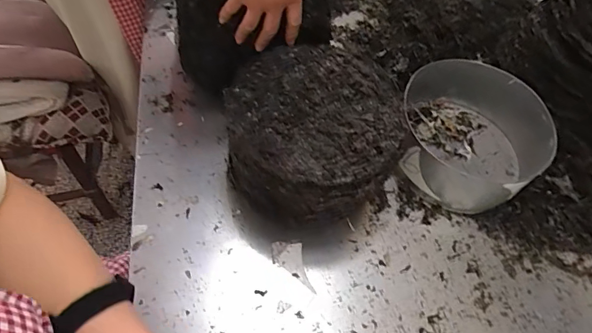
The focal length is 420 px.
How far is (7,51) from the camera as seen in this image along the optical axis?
864mm

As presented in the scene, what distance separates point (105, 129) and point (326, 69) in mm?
588

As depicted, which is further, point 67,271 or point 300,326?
point 300,326

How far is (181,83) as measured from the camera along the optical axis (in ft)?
2.167

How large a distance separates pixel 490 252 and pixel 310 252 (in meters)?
0.237

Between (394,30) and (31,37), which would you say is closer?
(394,30)

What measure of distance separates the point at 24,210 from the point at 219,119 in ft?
1.022

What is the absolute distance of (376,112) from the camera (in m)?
0.481

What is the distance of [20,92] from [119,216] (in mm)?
574

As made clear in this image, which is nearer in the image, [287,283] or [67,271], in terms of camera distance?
[67,271]

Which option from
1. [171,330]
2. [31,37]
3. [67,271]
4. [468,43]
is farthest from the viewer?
[31,37]

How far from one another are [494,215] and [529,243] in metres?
0.054

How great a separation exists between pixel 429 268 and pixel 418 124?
0.729 ft

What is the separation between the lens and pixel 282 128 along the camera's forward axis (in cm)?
45.7

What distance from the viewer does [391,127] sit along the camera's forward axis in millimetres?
472

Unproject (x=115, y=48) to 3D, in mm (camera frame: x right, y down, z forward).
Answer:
(-370, -241, 865)

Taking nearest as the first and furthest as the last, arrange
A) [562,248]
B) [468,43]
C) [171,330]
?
[171,330], [562,248], [468,43]

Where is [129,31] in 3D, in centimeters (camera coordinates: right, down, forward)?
(-32.1, -25.9, 81.1)

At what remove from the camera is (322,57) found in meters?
0.515

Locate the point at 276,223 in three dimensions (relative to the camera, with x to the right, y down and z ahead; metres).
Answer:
(-0.025, 0.074, 0.547)

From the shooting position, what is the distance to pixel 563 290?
0.535 m

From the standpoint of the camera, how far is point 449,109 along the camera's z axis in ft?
2.186

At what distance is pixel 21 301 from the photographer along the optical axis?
266mm
